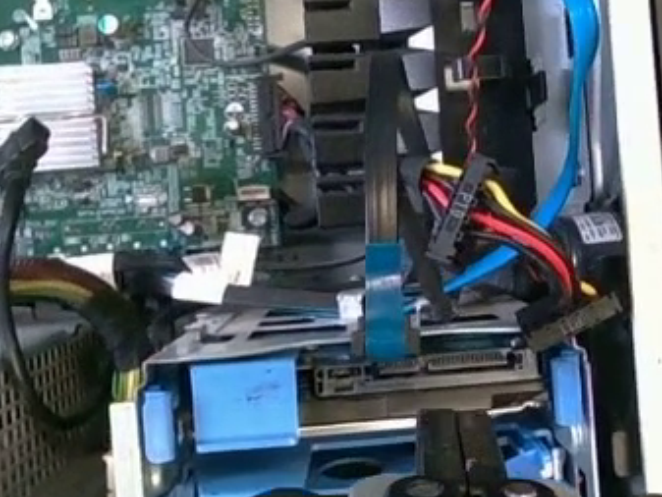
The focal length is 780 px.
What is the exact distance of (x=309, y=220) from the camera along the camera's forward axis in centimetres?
33.9

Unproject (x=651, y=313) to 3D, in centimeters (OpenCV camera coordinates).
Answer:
(7.9, 1.6, 18.4)

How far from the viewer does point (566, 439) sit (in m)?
0.214

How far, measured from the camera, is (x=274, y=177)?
0.339m

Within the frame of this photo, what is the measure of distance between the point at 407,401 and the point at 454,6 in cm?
13.0

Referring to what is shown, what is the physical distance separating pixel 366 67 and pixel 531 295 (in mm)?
94

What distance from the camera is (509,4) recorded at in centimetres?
24.9

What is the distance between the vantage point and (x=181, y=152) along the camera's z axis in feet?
1.110

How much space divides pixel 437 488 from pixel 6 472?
0.190 meters

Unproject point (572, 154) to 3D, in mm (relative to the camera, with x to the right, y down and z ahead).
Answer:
(69, -27, 215)

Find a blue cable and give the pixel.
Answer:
(580, 38)

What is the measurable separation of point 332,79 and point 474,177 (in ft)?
0.373

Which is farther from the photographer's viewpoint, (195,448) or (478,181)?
(195,448)

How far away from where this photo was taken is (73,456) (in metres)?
0.309

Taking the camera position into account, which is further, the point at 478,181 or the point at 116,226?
the point at 116,226

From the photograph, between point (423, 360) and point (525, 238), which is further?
point (423, 360)

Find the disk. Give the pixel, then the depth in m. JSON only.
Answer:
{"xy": [429, 378], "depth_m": 0.206}

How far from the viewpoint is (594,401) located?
0.722 feet

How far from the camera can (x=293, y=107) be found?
33.1cm
